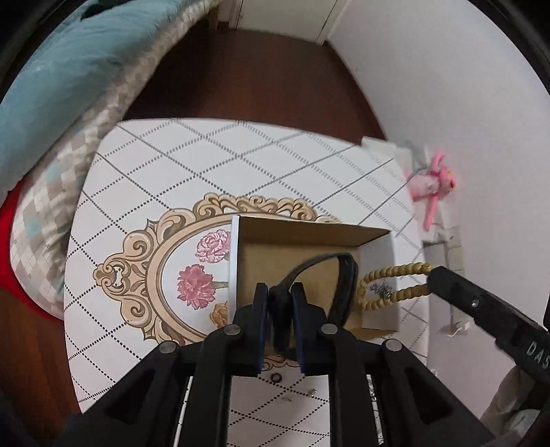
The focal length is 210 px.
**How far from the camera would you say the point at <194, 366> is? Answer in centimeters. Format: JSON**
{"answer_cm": 6.7}

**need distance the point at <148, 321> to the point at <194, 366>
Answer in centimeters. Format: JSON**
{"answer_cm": 17.0}

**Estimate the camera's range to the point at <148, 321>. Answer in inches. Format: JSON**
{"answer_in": 7.4}

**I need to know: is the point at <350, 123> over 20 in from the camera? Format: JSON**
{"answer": true}

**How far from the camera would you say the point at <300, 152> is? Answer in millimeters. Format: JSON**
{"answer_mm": 307}

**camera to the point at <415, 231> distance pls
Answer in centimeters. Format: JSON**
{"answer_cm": 33.1}

